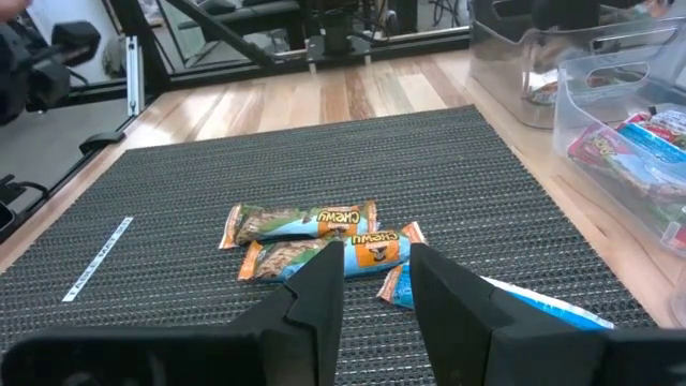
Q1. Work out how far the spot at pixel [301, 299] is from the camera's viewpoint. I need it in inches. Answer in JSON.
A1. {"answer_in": 2.7}

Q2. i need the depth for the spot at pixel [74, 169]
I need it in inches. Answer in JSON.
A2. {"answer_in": 18.5}

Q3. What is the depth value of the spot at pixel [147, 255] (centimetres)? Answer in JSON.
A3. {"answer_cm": 30.4}

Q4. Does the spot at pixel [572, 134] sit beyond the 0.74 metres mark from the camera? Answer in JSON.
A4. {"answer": false}

